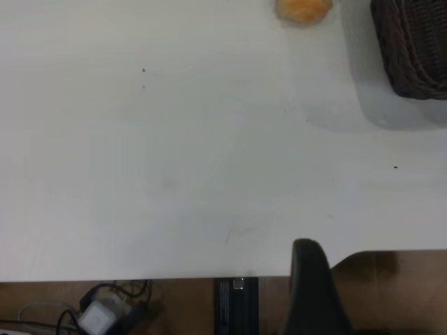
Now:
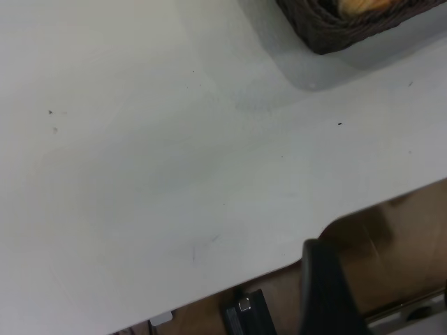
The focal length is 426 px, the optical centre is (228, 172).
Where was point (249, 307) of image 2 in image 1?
[242, 287]
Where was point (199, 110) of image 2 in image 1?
[273, 111]
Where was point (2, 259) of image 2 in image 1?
[66, 184]
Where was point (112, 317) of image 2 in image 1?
[143, 265]
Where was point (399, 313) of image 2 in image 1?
out of view
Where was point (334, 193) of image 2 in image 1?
[368, 226]
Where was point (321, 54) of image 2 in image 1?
[400, 96]
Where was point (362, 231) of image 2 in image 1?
[370, 256]
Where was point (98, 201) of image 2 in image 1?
[161, 162]
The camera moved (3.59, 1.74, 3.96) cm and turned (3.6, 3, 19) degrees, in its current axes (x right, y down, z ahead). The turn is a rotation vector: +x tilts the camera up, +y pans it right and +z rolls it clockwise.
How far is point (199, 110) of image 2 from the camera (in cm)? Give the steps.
Same point in image 1: (273, 111)
Lens distortion: small
With the camera's turn undone = (273, 111) rotated by (-3.6, -3, -19) degrees = (233, 130)
Parallax in x = 233 − 199 = 34 px
Pixels from centre = 233 − 228 = 5 px
Depth = (focal length × move right − pixels from centre × move ahead) ÷ parallax = (426 × 3.59 − 5 × 3.96) ÷ 34 = (1529.34 − 19.8) ÷ 34 = 1509.54 ÷ 34 = 44.4 cm
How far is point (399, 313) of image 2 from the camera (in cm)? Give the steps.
Same point in image 1: out of view, so can't triangulate
Estimated depth ≈ 96.5 cm
